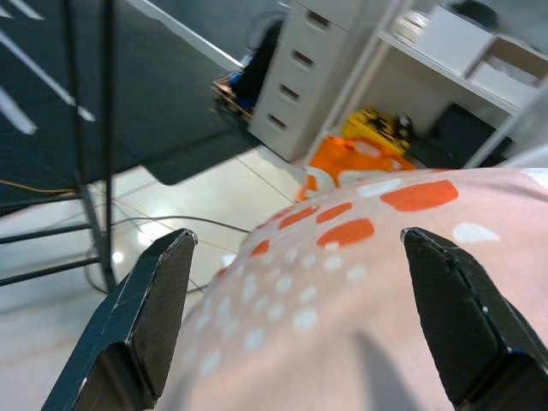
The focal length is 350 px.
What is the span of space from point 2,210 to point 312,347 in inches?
40.45

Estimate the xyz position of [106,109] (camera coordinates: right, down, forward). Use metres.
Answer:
(-0.278, -0.156, 0.569)

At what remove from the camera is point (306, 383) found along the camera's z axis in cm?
14.6

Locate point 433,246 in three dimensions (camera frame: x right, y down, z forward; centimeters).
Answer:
(4.4, 1.2, 9.6)

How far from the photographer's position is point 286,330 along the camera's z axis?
0.174 meters

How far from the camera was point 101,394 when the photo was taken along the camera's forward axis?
0.063 meters

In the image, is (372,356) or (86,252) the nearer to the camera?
(372,356)

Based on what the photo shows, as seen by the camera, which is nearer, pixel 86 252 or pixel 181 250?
pixel 181 250

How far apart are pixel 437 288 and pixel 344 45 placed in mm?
1174

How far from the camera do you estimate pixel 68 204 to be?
96.0 cm

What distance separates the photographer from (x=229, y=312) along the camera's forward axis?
0.737 feet

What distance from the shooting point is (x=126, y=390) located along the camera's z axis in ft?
0.221

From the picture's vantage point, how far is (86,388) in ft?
0.198

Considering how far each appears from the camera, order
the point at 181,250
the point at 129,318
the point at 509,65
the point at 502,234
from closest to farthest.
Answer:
the point at 129,318 → the point at 181,250 → the point at 502,234 → the point at 509,65

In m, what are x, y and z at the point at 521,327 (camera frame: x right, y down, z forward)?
(0.050, 0.025, 0.069)

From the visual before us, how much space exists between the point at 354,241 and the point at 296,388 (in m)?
0.103

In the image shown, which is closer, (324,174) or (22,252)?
(22,252)

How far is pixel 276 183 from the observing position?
1.309 m

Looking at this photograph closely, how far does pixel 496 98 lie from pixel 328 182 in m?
0.555

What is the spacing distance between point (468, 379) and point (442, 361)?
0.037 feet

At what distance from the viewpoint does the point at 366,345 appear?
150 mm

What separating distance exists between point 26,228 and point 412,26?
1.283 m

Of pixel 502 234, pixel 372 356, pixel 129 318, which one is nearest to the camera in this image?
pixel 129 318
